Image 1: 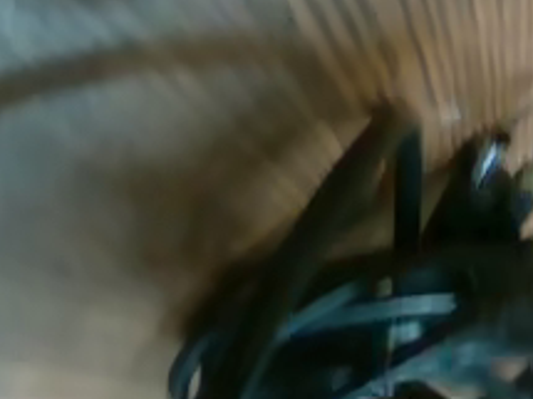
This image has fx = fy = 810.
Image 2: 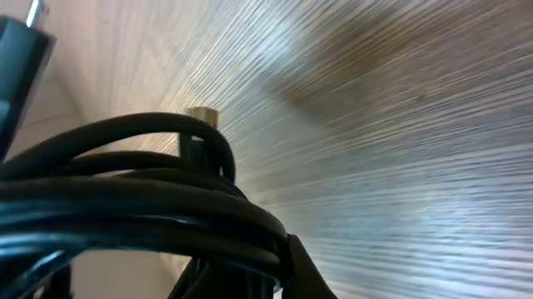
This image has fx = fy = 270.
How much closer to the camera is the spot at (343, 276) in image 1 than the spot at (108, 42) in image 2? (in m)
0.169
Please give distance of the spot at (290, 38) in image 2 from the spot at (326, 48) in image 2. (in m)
0.023
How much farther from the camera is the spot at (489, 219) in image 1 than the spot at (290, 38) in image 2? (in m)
0.051
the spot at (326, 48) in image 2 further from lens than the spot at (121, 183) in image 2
Yes.
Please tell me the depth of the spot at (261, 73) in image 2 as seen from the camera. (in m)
0.175
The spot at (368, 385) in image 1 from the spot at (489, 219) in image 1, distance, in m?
0.048
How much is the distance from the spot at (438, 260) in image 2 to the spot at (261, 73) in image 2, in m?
0.146
